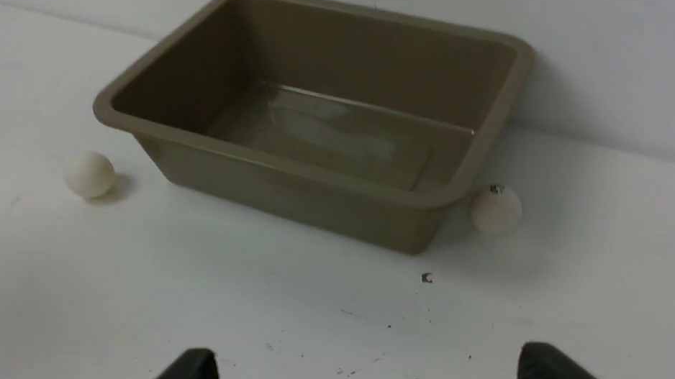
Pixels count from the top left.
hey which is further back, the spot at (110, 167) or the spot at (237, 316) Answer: the spot at (110, 167)
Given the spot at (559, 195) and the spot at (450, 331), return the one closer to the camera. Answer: the spot at (450, 331)
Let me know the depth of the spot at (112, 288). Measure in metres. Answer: about 0.510 m
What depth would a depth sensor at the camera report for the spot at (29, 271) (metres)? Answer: about 0.531 m
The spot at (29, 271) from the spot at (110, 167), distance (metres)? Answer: about 0.109 m
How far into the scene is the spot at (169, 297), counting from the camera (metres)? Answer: about 0.500 m
